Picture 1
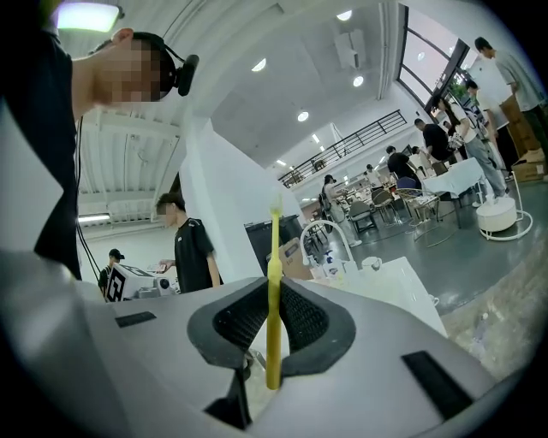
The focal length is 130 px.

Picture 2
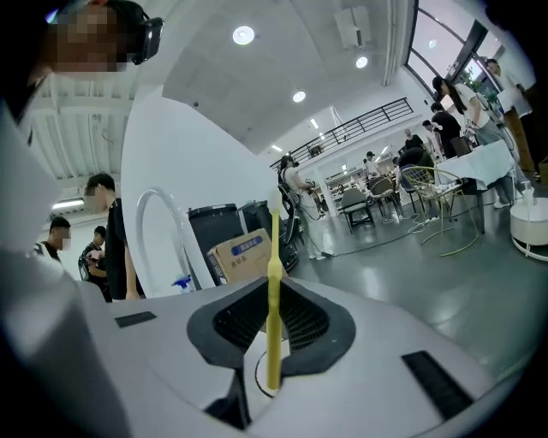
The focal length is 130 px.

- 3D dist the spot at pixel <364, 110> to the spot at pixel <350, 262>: 6.1 m
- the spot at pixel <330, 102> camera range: 4.4 m
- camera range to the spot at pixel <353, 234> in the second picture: 2.2 m
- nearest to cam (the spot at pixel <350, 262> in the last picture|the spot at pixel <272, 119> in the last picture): The spot at pixel <350, 262> in the last picture
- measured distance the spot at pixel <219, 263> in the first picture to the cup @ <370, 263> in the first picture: 0.9 m
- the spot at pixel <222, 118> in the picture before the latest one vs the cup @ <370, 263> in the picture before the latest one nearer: The cup @ <370, 263> in the picture before the latest one
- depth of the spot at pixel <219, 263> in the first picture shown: 0.9 m
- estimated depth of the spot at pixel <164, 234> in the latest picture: 0.6 m
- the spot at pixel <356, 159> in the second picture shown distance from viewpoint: 4.8 m
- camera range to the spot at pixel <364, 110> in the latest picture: 3.8 m
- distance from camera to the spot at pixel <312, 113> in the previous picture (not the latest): 4.9 m
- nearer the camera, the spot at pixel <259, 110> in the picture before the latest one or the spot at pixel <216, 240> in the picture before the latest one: The spot at pixel <216, 240> in the picture before the latest one
